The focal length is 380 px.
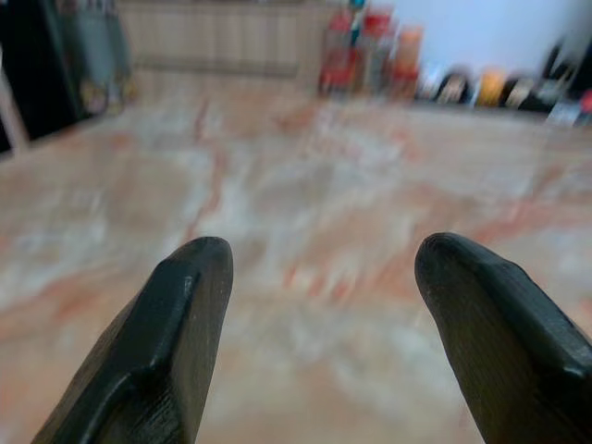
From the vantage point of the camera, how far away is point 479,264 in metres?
0.08

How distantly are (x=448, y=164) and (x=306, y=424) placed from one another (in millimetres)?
401

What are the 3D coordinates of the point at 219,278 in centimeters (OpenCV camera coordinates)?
(-1.9, 1.4, 9.0)

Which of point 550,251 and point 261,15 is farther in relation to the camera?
point 261,15

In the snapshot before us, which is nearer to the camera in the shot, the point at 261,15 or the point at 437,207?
the point at 437,207

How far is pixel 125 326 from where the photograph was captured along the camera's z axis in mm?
60

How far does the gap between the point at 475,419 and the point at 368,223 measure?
290 millimetres

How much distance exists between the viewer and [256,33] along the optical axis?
1.01 meters

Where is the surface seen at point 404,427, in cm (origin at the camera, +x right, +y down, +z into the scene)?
(5.5, 10.8, 19.2)

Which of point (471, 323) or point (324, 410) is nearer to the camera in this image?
point (471, 323)

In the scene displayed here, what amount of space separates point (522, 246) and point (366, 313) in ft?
0.58

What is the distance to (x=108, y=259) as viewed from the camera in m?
0.30

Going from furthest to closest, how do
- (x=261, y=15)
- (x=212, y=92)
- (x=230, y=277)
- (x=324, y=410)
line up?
(x=261, y=15) → (x=212, y=92) → (x=324, y=410) → (x=230, y=277)

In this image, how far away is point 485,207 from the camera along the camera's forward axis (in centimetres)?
39.5

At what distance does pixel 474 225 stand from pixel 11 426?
376mm

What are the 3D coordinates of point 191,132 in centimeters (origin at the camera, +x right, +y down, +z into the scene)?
(-16.8, -13.7, 57.9)

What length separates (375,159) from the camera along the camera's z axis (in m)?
0.50

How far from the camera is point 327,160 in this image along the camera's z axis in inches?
19.46

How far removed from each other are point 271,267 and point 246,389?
0.355 ft

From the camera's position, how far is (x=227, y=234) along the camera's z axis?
1.115 ft

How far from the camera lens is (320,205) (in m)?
0.39

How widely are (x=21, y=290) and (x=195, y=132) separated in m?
0.36

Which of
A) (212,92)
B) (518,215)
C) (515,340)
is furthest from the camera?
(212,92)
